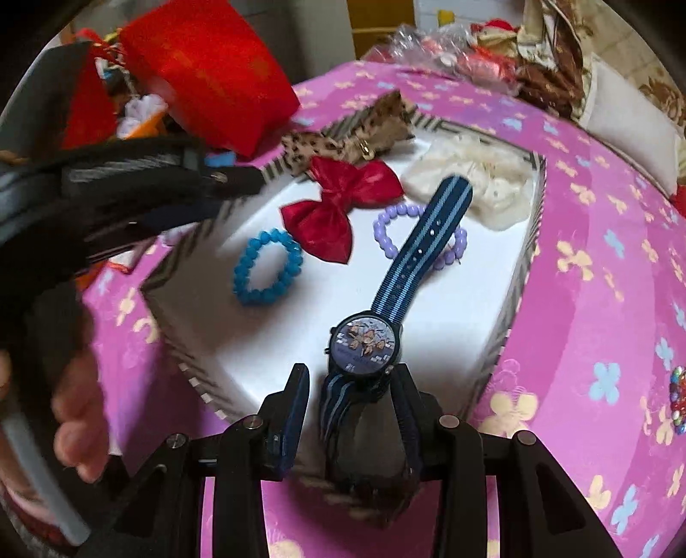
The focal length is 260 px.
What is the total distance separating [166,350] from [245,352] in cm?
7.9

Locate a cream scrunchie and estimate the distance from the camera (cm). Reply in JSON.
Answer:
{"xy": [476, 180], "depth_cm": 17.3}

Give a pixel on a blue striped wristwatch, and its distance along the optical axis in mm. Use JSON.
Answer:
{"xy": [365, 344], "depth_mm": 137}

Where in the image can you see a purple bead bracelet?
(386, 228)

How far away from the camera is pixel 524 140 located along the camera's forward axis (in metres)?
0.27

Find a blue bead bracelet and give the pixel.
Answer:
(266,266)

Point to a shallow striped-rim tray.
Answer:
(521, 275)

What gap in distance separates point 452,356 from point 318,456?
0.09 meters

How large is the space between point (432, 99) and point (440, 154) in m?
0.30

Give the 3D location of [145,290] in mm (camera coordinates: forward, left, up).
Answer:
(162, 156, 10)

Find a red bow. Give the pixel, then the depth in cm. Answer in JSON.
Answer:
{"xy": [339, 210], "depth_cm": 19.4}

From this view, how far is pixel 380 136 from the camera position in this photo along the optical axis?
22.1 cm

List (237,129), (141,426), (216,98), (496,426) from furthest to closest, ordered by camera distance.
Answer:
(237,129), (216,98), (141,426), (496,426)

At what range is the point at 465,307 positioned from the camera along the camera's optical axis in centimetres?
15.6

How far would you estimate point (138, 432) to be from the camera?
0.462 ft

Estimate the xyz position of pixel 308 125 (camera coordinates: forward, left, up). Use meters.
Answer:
(0.333, 0.056, 0.272)

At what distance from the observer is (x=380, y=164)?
0.684ft

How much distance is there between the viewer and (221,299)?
7.29 inches

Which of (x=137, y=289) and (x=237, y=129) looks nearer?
(x=137, y=289)

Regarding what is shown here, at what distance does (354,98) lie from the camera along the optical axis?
37.7 centimetres

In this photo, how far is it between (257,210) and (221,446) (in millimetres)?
218

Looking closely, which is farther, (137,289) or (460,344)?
(137,289)

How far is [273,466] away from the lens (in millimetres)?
60
